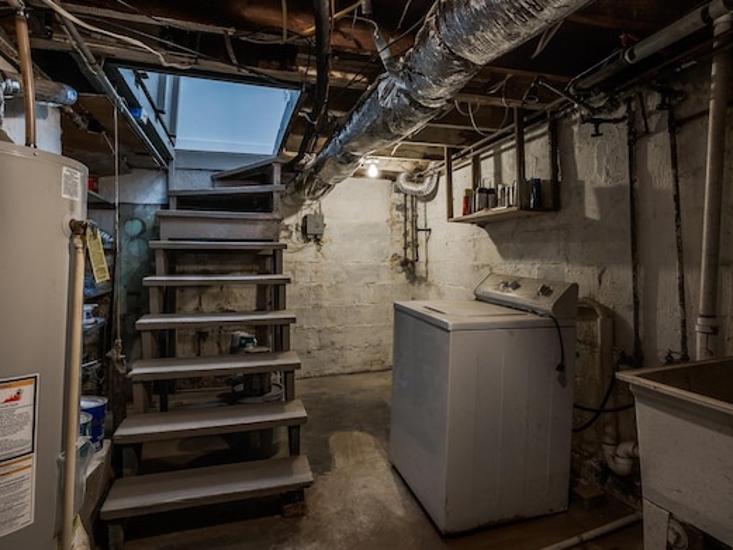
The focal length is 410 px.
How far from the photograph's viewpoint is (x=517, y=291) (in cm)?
226

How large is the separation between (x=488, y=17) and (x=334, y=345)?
3757 mm

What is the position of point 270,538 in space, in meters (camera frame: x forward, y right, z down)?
(1.93, -0.44, 1.22)

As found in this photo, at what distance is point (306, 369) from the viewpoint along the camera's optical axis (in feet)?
14.6

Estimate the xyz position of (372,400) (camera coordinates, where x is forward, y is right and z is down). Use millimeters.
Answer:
(3751, 61, 1147)

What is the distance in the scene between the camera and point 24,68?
3.71 ft

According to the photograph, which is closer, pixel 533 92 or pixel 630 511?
pixel 630 511

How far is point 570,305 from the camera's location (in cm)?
197

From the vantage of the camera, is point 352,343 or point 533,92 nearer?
point 533,92

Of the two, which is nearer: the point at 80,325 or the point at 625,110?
the point at 80,325

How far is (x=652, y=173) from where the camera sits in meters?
1.90

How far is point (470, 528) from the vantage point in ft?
6.27

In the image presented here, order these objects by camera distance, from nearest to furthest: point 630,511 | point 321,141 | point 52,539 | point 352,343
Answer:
1. point 52,539
2. point 630,511
3. point 321,141
4. point 352,343

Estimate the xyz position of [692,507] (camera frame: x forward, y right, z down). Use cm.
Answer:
(112, 93, 66)

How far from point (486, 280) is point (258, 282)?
148 cm

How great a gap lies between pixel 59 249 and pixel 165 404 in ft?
7.00

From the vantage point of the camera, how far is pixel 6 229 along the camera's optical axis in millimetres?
938

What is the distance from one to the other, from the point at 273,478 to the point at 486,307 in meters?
1.42

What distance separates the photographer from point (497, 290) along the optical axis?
2456 millimetres

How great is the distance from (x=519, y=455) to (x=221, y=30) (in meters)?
2.27

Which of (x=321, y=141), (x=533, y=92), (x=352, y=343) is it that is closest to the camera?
(x=533, y=92)

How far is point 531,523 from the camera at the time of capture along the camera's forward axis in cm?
198

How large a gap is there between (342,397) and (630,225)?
9.13 feet
